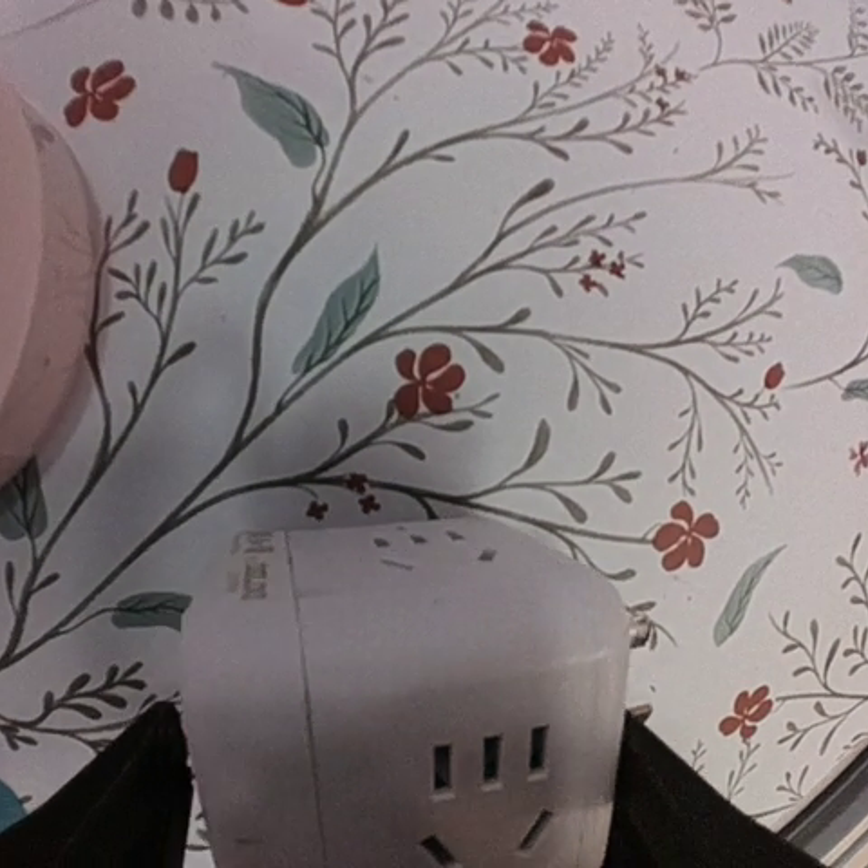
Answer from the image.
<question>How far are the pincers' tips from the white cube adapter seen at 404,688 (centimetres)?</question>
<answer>3.4 centimetres</answer>
